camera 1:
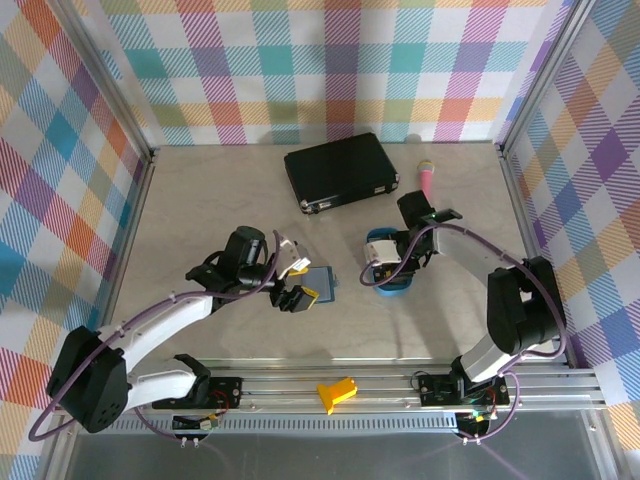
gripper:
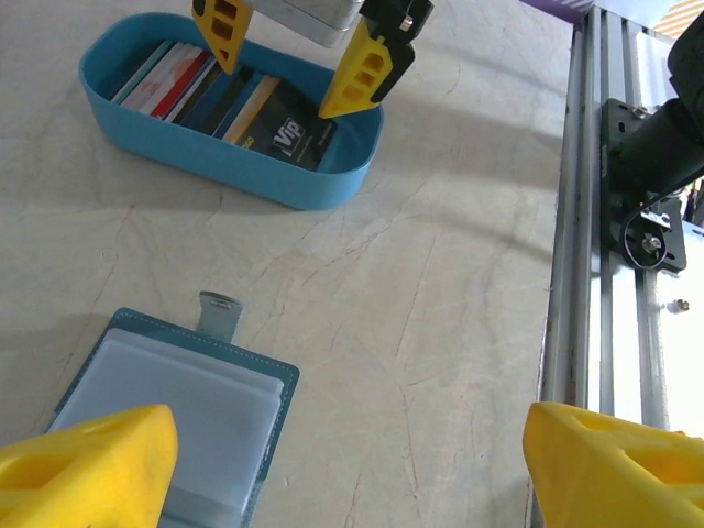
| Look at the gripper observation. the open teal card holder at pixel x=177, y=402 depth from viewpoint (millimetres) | 210 |
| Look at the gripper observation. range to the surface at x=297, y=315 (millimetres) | 258 |
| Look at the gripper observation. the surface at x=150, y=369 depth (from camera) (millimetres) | 215 |
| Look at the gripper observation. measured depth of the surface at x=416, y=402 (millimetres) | 248 |
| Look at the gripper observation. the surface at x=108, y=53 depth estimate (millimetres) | 280 |
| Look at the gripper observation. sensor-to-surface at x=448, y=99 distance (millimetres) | 395 |
